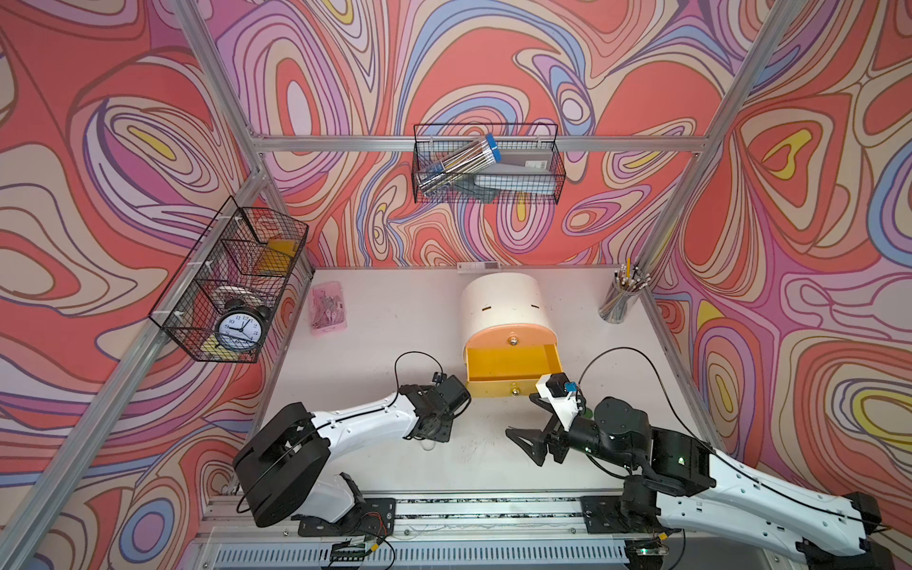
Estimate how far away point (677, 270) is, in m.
1.074
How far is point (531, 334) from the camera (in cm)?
80.4
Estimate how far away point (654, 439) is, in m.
0.540
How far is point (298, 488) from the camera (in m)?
0.420
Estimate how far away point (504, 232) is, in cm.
116.4
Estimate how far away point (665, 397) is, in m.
0.548
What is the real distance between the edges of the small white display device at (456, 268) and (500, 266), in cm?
15.6
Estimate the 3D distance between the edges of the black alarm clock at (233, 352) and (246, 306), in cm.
9.1
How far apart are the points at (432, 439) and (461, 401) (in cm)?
13.0
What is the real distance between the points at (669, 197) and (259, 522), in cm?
123.0
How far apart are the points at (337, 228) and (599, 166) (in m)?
0.823
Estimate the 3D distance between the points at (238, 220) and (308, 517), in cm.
68.5
